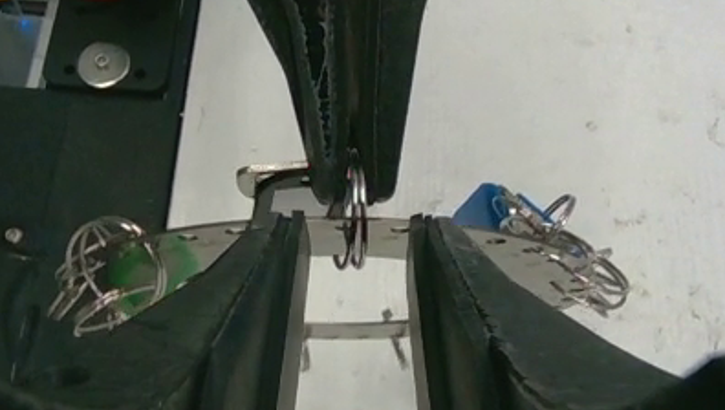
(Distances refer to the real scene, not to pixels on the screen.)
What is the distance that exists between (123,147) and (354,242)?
1.047 feet

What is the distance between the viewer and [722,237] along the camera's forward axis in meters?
0.453

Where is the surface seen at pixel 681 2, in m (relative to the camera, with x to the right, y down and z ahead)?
(0.209, -0.132, 0.507)

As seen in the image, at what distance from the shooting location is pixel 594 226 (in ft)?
1.473

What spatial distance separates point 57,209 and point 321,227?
313 millimetres

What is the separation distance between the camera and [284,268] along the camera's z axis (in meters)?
0.125

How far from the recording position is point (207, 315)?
0.095m

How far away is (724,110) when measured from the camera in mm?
482

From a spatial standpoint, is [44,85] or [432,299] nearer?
[432,299]

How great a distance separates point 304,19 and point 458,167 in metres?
0.337

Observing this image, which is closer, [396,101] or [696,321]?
[396,101]

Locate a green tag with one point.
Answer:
(173, 260)

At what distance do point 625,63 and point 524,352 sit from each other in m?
0.441

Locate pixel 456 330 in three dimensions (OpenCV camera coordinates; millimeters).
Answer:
(11, 14, 92)

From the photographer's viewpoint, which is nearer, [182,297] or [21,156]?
[182,297]

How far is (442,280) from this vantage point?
0.375 ft

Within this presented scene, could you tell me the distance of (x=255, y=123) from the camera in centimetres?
45.4

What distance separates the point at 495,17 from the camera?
19.34 inches
